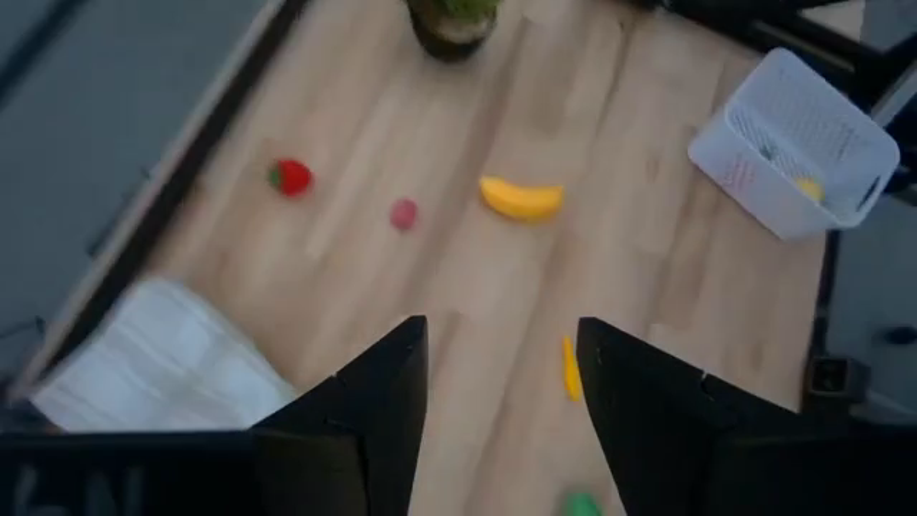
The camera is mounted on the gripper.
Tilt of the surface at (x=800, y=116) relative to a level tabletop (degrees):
87
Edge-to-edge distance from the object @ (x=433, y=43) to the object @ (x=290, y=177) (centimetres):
19.9
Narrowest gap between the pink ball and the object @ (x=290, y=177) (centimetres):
9.0
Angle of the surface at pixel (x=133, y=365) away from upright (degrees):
77
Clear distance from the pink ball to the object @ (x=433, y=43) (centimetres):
18.0
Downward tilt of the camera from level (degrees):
73
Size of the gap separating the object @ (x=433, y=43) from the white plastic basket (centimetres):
26.9
